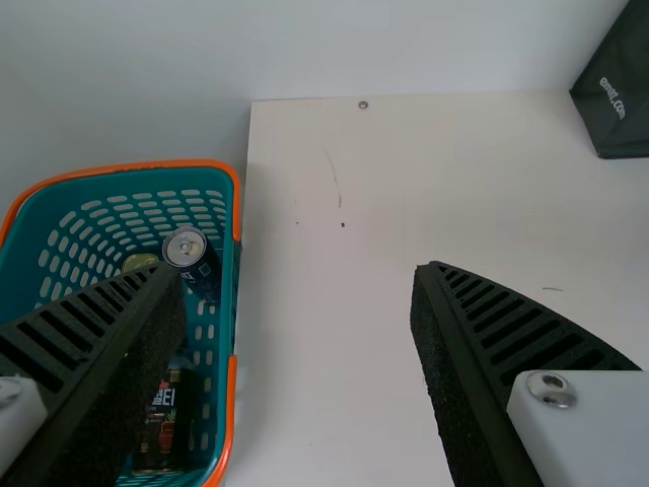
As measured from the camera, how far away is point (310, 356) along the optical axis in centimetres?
42.9

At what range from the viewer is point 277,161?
0.550 m

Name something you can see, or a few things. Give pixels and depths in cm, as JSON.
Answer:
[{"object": "bottle", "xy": [164, 422], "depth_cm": 46.8}]

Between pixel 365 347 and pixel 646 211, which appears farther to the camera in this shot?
pixel 646 211

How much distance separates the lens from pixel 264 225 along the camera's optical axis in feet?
1.656

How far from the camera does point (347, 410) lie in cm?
40.4

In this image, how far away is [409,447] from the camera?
0.386 metres

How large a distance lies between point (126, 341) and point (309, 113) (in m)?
0.546

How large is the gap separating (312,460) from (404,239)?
0.263 meters

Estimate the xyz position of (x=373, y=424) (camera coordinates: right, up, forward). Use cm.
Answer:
(5.0, -18.9, 39.7)

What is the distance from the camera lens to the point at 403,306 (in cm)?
45.1

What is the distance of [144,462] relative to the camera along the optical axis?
0.452 metres

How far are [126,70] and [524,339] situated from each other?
61.5cm

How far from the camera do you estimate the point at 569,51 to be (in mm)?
545

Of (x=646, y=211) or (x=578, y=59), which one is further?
(x=578, y=59)

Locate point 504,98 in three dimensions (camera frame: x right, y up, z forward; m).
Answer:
(0.271, 0.208, 0.591)

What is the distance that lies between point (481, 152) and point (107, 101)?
0.551 m

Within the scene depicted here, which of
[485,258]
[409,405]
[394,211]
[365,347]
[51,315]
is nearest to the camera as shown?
[51,315]
